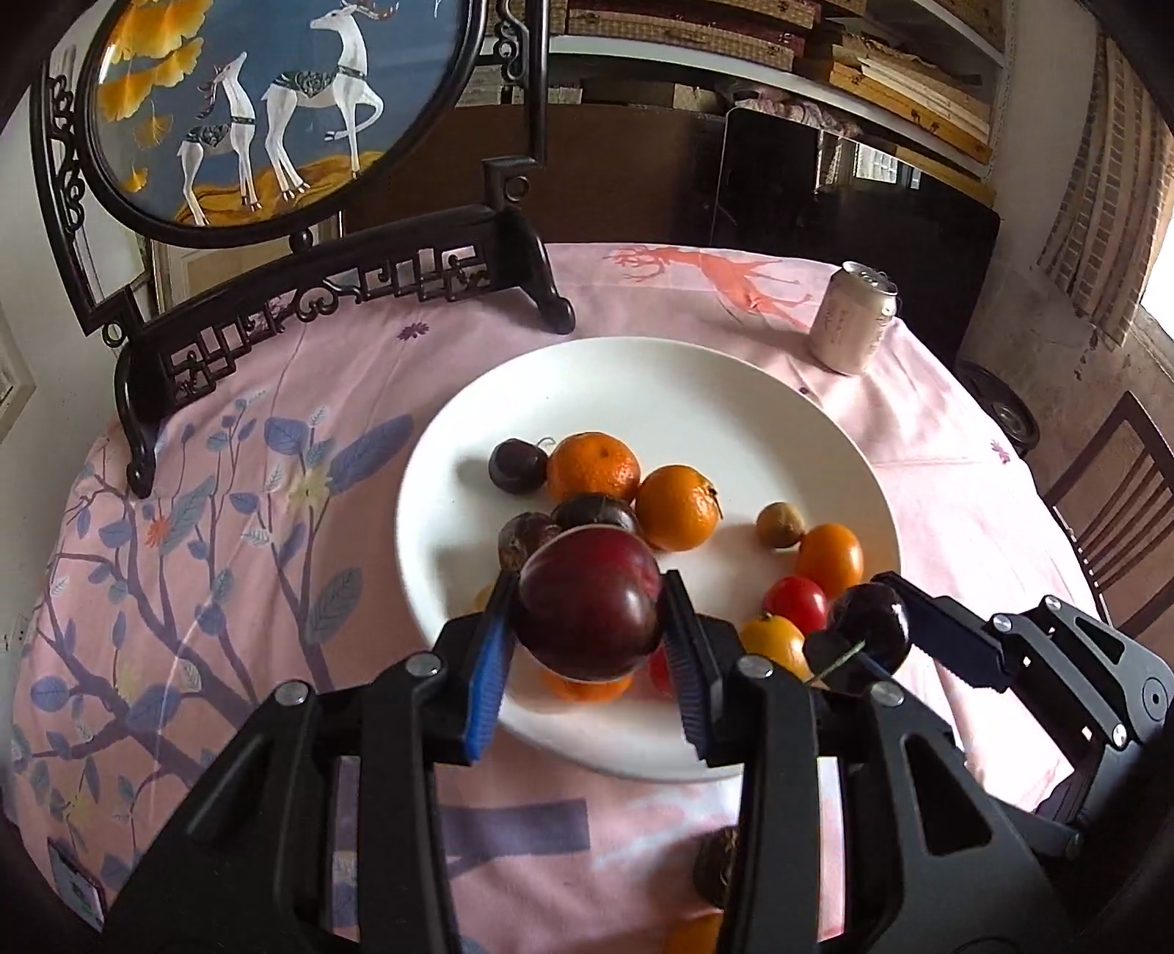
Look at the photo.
how wide is the dark red plum @ [588, 602], more than 0.02 m?
A: No B: Yes
B
Which is nearer to the camera, would you say: the pink tablecloth @ [221, 514] or the dark red plum @ [588, 602]?
A: the pink tablecloth B: the dark red plum
B
Can you tell me whether the red tomato @ [797, 602] or the white plate @ [661, 390] is closer to the camera?
A: the red tomato B: the white plate
A
